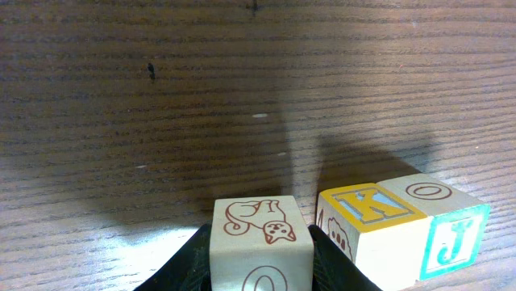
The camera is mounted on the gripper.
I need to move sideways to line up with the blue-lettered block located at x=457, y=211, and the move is 7.3 cm to the right.
